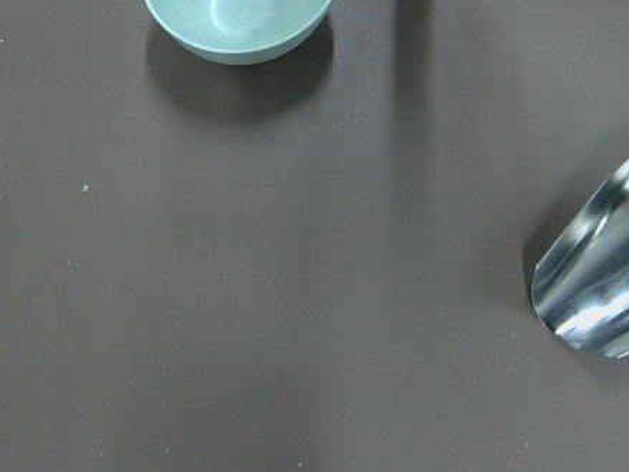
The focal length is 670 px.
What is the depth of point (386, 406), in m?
0.407
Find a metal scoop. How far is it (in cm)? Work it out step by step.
Location: (616, 285)
Edges: (616, 171), (616, 356)
Size in pixels = 356 - 171 = 185 px
Actual size ≈ 10.8 cm
Depth = focal length · actual size / size in pixels = 670 · 10.8 / 185 = 39.1 cm
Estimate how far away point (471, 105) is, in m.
0.453
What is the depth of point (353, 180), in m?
0.447
